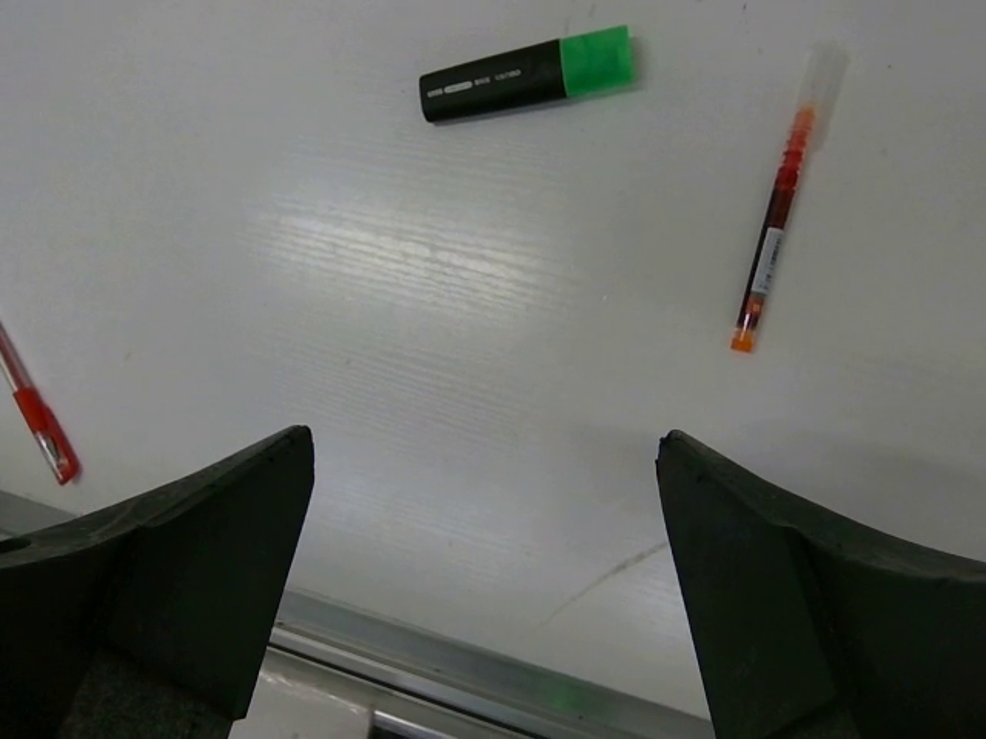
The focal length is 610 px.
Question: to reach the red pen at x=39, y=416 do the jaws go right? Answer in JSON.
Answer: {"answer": false}

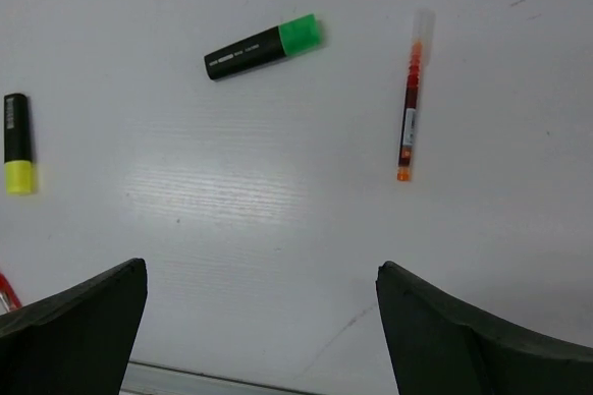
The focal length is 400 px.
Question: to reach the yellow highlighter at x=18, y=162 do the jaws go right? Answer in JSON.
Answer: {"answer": false}

